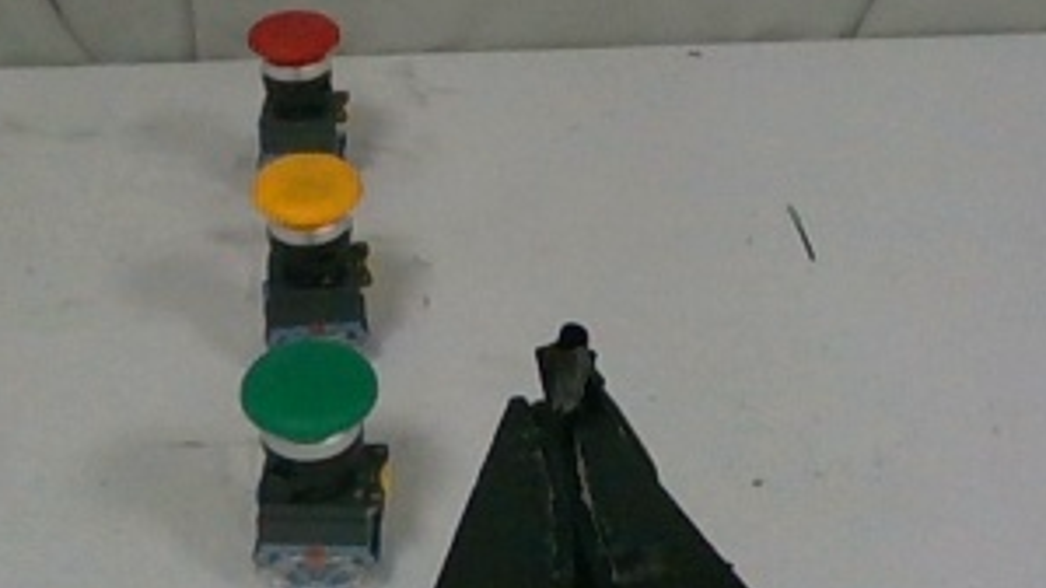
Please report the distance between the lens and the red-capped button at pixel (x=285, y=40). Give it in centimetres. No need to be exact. Depth: 57 centimetres.
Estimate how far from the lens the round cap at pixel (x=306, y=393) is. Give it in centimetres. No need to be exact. I'd estimate 39 centimetres.
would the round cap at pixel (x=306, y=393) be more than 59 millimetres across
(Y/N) N.
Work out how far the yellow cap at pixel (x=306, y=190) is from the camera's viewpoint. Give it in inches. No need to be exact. 19 inches from the camera.
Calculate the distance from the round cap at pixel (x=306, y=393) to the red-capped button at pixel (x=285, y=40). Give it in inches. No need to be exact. Around 8 inches.
